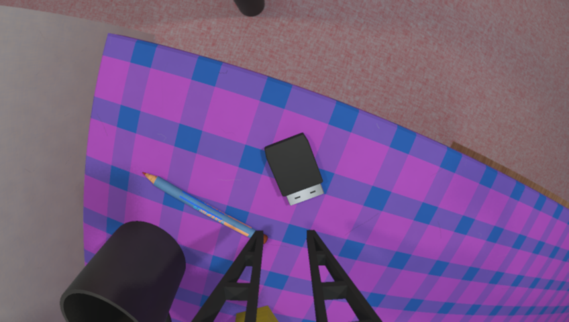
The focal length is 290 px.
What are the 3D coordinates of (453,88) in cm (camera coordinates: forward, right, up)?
(97.7, 65.1, 28.1)

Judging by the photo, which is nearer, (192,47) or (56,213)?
(56,213)

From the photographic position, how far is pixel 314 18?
0.900 meters

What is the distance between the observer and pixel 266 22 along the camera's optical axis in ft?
2.957

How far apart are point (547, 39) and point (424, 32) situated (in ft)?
2.439

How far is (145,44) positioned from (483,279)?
375 millimetres

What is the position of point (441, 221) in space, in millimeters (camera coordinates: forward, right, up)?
(219, 132, -51)

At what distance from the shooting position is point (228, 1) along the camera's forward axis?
873mm

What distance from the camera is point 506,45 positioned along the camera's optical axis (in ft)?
3.016

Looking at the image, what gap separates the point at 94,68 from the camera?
0.614 metres

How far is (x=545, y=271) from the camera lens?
0.253 meters

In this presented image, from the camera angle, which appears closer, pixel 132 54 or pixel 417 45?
pixel 132 54

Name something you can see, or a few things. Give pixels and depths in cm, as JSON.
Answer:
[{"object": "plug", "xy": [294, 168], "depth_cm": 19.3}, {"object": "pen", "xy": [202, 206], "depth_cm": 20.0}, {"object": "mug", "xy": [127, 278], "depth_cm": 15.2}]

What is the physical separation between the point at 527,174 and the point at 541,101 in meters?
0.363

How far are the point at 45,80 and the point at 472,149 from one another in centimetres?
142.0

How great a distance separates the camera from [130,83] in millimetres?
179

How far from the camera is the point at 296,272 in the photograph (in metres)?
0.228

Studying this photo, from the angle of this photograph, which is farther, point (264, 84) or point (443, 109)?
point (443, 109)
